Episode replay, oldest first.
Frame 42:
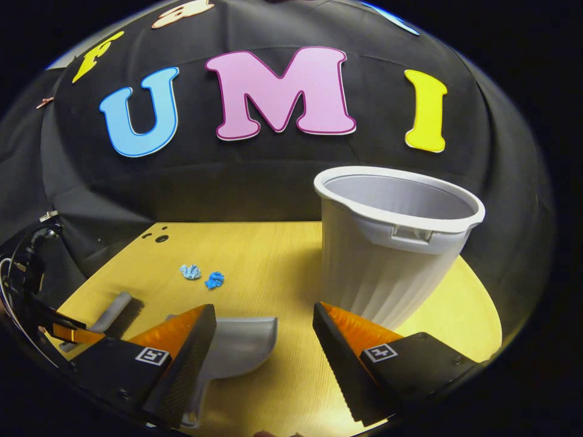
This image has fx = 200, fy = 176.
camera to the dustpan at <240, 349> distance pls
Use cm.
about 23.1 cm
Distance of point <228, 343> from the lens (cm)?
about 24.2 cm
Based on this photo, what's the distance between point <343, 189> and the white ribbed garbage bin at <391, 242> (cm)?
about 17.7 cm
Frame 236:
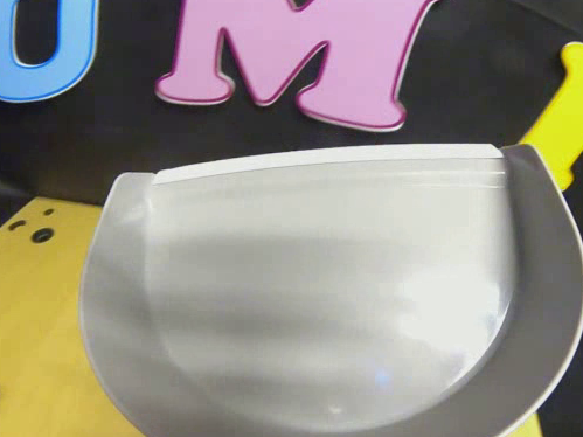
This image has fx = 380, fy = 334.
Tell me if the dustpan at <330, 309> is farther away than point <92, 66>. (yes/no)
no
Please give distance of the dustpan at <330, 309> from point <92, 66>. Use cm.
about 40.1 cm
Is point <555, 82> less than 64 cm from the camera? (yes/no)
yes
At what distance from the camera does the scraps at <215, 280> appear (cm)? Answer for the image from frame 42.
about 37.8 cm
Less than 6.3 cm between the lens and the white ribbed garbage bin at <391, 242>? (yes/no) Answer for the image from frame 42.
no
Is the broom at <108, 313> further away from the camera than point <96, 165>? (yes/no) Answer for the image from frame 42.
no
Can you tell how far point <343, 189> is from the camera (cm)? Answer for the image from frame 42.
about 30.2 cm
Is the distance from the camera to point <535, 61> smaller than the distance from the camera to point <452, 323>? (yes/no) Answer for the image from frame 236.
no
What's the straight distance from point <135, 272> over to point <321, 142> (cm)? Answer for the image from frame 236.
about 28.0 cm
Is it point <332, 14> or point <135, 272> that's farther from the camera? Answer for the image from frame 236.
point <332, 14>
